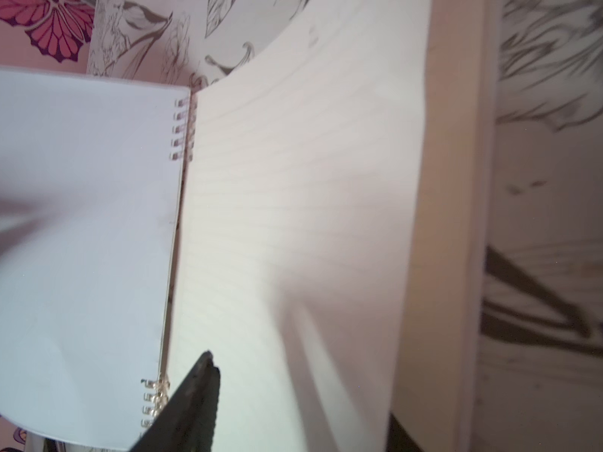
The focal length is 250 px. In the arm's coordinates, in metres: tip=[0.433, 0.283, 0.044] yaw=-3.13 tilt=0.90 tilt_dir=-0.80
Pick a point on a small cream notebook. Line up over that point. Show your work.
Small cream notebook: pixel (255, 236)
Going straight down, the gripper lands at: (310, 350)
Error right in the image: about -0.022 m
Error up in the image: about 0.048 m
Image right, in the arm's axes = (cos(yaw), sin(yaw)) = (cos(-3.13), sin(-3.13)) = (-1.000, -0.012)
Image up, in the arm's axes = (-sin(yaw), cos(yaw)) = (0.012, -1.000)
Move = error right * image right + error up * image up = -0.022 * (-1.000, -0.012) + 0.048 * (0.012, -1.000) = (0.023, -0.048) m
New position = tip + move = (0.433, 0.283) + (0.023, -0.048) = (0.456, 0.235) m
Length of the move = sqrt(0.023^2 + (-0.048)^2) = 0.053 m
Lined up before moving (within 0.02 m)? 0.053 >= 0.02, so no
